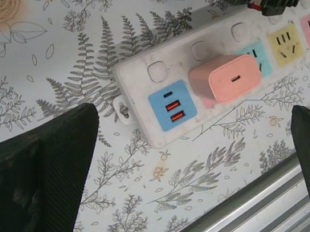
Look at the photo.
Query: Looking at the gripper, is the pink plug at [227, 79] off to its left or its right?
Result: right
Query: Is 20 cm more than the distance from the fingertips to the white power strip at [178, 88]?
Result: yes
Query: I need the approach-axis distance from the fingertips to the pink plug at [227, 79]. In centimeters, please. Digits only.
Result: 6.4
